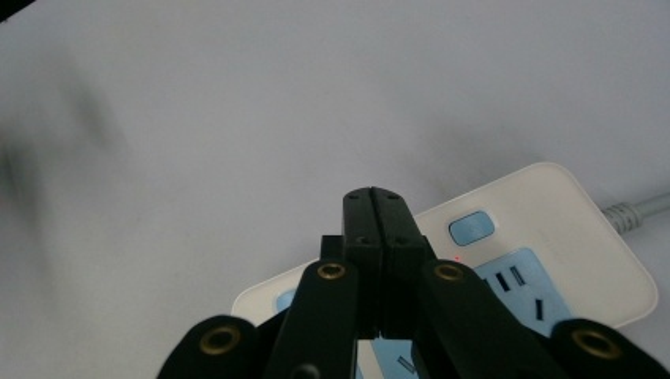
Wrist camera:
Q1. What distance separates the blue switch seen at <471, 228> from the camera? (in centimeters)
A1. ~14.9 centimeters.

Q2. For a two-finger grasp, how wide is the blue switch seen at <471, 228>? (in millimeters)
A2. ~11 millimeters.

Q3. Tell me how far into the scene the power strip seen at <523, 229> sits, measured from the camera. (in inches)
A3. ~5.7 inches.

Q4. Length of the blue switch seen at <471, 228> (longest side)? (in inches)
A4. ~0.7 inches.

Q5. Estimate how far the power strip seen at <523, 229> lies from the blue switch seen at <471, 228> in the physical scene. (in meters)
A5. ~0.021 meters.

